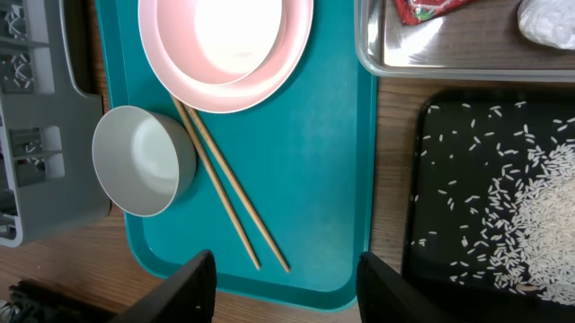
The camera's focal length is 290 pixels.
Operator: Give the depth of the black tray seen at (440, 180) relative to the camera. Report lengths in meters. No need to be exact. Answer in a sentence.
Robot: The black tray seen at (440, 180) appears at a camera distance of 0.25m.
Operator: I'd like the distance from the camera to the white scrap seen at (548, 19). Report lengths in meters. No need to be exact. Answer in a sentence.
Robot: The camera's distance to the white scrap seen at (548, 19) comes out to 0.19m.
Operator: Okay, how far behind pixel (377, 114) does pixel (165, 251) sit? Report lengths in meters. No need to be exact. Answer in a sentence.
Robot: From the viewpoint, pixel (165, 251) is farther than pixel (377, 114) by approximately 0.12m.
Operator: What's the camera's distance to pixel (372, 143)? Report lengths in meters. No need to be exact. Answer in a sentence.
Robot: Pixel (372, 143) sits 0.25m from the camera.
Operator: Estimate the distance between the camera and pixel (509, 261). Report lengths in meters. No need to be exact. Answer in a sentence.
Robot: The distance from the camera to pixel (509, 261) is 0.25m.
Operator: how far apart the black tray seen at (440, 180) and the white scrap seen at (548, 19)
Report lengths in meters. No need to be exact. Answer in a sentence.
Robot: Between the black tray seen at (440, 180) and the white scrap seen at (548, 19), the distance is 0.13m.
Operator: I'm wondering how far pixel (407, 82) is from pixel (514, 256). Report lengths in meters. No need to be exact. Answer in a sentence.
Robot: The segment joining pixel (514, 256) and pixel (407, 82) has a length of 0.17m.
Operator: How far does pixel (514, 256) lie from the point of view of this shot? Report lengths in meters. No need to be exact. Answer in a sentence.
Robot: From the viewpoint of this photo, pixel (514, 256) is 0.25m away.
